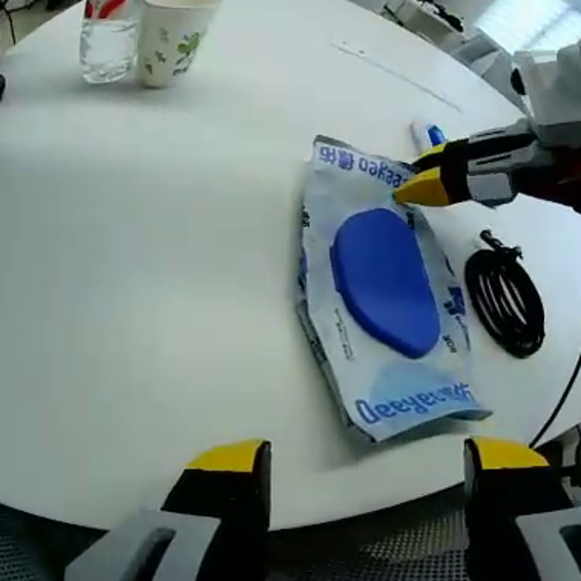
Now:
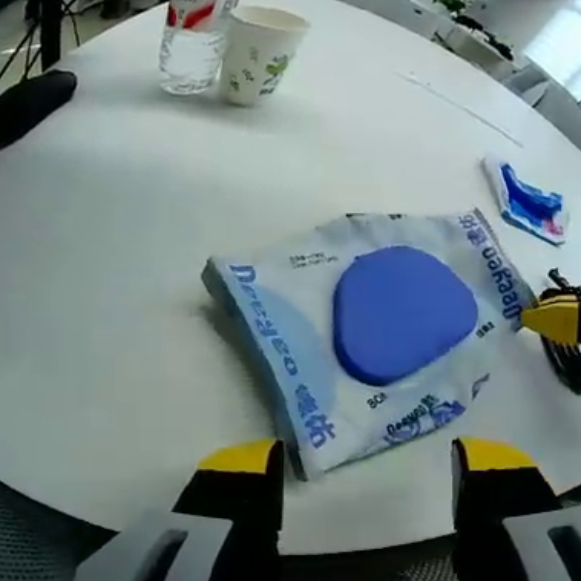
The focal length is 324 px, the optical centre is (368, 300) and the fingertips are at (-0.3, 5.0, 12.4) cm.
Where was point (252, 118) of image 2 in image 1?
[168, 99]
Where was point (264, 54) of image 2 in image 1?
[174, 34]
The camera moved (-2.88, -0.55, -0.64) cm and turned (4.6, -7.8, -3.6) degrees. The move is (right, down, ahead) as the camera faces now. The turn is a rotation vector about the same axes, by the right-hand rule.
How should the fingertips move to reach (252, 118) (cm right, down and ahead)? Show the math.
Same point in image 1: (168, 99)
Lens distortion: too large to triangulate
Depth ≈ 21.9 cm
Right of the camera ≈ -9.4 cm
Down from the camera ≈ -14.6 cm
Offset = (right, down, depth) − fingertips = (-9.4, -14.6, 21.9) − (-0.3, 5.0, 12.4) = (-9.1, -19.6, 9.5) cm
Is that point where the fingertips would close? no
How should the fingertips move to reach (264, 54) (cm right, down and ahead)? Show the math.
Same point in image 1: (174, 34)
Lens distortion: too large to triangulate
Depth ≈ 17.8 cm
Right of the camera ≈ -7.7 cm
Down from the camera ≈ -18.1 cm
Offset = (right, down, depth) − fingertips = (-7.7, -18.1, 17.8) − (-0.3, 5.0, 12.4) = (-7.4, -23.1, 5.4) cm
Is that point where the fingertips would close? no
